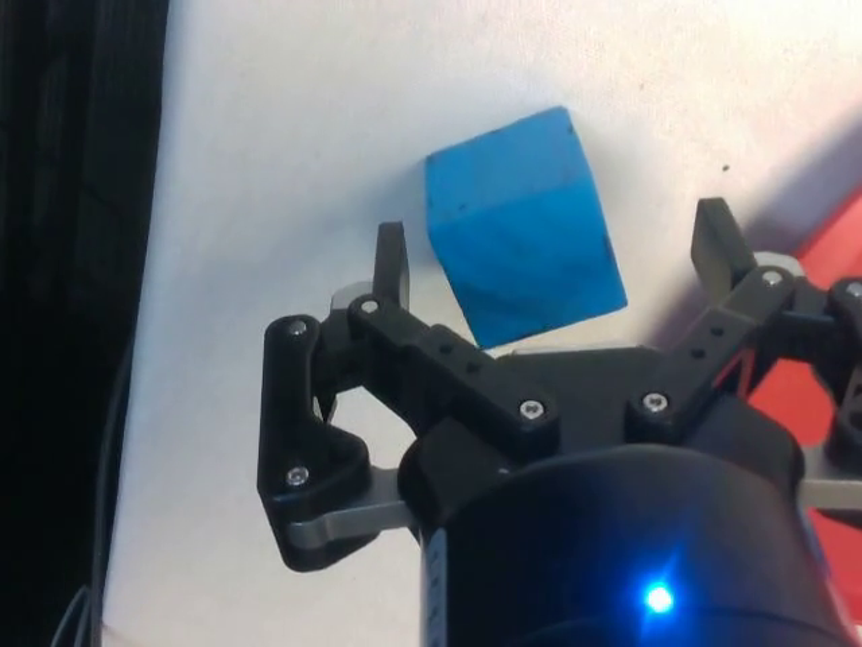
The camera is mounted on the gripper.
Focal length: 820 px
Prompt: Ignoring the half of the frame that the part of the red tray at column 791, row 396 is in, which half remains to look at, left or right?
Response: left

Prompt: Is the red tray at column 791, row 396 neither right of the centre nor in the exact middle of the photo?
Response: no

